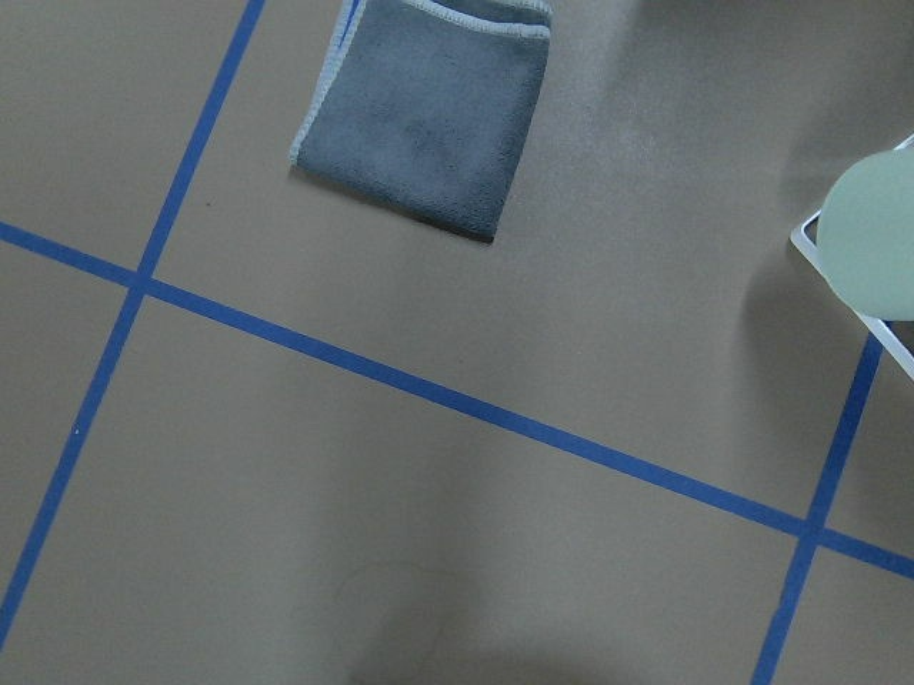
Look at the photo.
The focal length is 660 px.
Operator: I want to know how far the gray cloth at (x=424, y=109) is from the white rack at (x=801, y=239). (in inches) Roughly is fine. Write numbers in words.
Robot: nine inches
